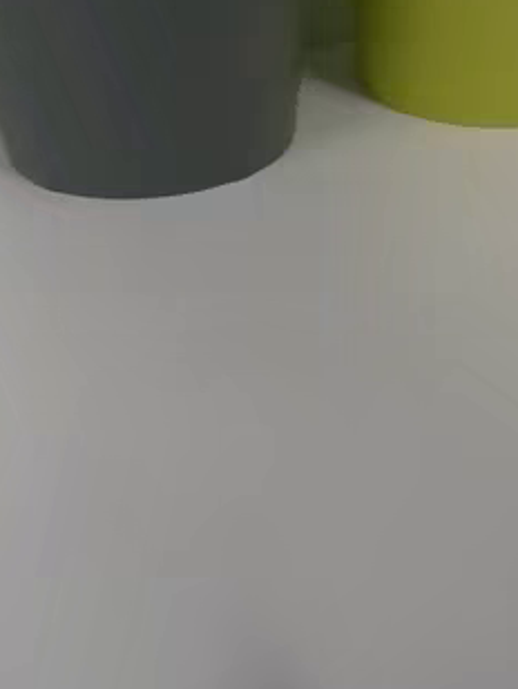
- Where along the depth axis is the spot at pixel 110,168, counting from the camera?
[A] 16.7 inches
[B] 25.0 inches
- A
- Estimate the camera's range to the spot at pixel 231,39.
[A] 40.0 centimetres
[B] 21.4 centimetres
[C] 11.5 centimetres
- A
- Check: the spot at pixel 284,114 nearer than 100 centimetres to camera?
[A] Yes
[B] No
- A
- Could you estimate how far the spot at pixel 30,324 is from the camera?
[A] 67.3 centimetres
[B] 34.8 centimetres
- B
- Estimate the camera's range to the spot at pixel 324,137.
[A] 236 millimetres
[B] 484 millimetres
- B
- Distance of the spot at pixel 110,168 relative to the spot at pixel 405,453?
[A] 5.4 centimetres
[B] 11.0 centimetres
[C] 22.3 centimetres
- C
